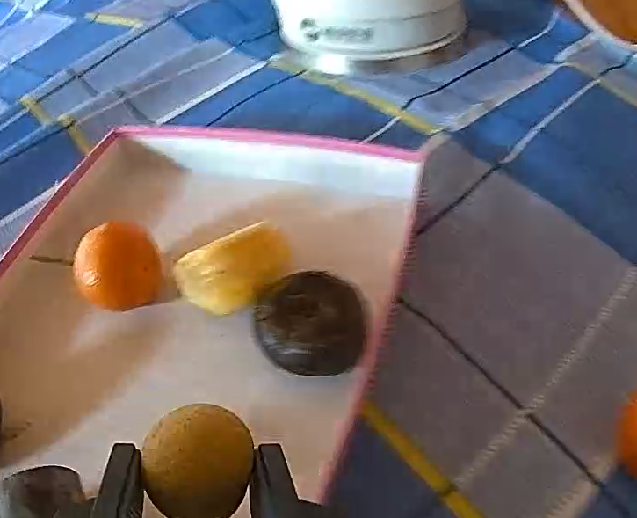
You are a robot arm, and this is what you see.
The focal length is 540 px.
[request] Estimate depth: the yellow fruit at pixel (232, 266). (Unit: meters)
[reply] The camera is 0.219 meters from the yellow fruit at pixel (232, 266).
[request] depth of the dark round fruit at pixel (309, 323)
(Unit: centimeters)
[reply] About 20.5 centimeters from the camera.
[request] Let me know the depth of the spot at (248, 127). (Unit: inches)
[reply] Its depth is about 13.6 inches.
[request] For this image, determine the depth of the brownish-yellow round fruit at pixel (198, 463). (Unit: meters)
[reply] Estimated at 0.101 meters.
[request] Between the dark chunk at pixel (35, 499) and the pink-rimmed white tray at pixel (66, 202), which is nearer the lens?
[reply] Pretty sure it's the dark chunk.
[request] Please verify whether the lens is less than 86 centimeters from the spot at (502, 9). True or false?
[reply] True.
